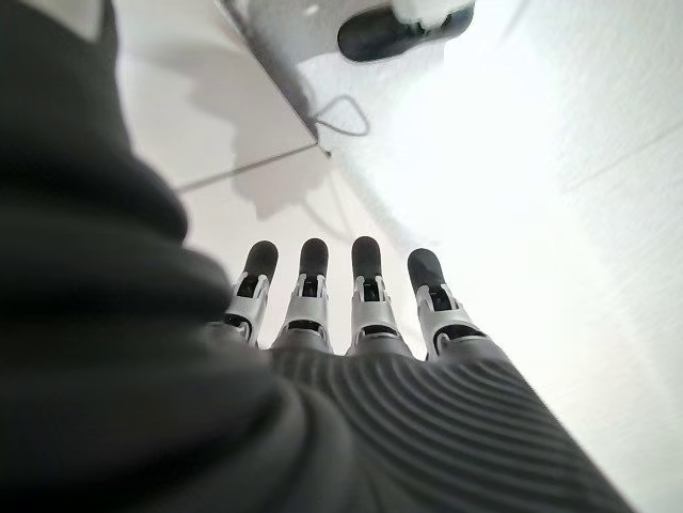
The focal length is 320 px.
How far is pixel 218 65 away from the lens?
33.5 centimetres

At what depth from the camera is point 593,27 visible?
390mm

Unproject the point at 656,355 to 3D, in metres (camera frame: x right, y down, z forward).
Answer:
(0.574, 0.163, 0.514)

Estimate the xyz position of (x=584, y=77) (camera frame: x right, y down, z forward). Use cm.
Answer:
(35.9, -23.8, 41.3)

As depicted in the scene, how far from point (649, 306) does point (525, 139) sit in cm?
34.0

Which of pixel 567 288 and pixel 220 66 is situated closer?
pixel 220 66

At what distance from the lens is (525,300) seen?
542mm

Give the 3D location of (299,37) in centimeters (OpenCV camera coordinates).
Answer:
(-2.1, -33.5, 48.4)

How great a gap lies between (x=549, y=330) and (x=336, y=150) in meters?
0.481

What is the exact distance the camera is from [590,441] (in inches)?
23.47

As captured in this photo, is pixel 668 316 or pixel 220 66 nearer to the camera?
pixel 220 66

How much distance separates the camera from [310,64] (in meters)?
0.494

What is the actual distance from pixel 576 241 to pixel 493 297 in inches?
5.84

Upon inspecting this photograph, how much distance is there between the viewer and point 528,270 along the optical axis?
524mm

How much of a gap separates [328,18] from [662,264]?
62.4cm

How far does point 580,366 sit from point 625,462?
0.803 ft

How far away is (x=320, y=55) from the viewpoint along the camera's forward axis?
485mm

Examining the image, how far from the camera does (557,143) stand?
1.473 feet

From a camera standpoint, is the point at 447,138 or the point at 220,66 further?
the point at 447,138

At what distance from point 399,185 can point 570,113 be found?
0.795 ft

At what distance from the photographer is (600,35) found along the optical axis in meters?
0.391
